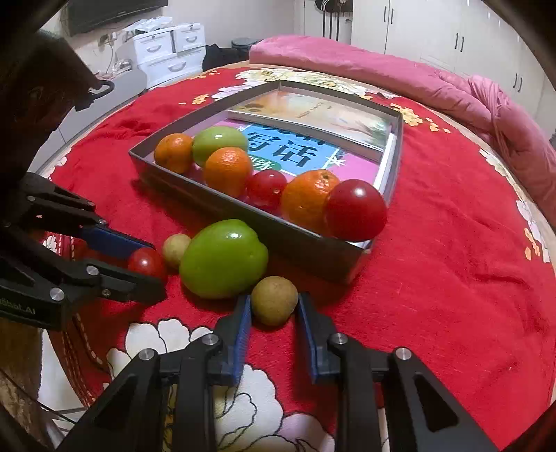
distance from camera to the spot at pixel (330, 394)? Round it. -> 8 centimeters.
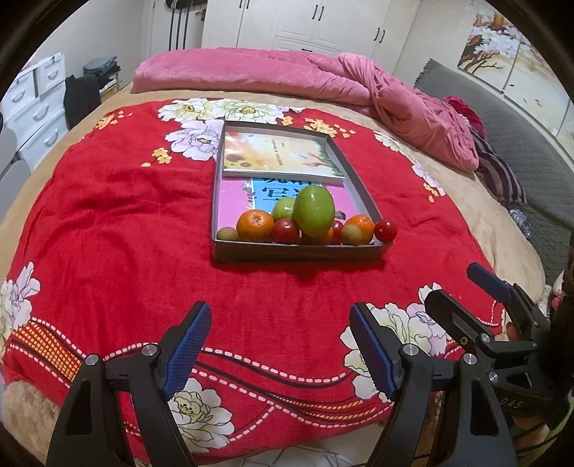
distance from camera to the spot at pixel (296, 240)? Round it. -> 23 centimeters.
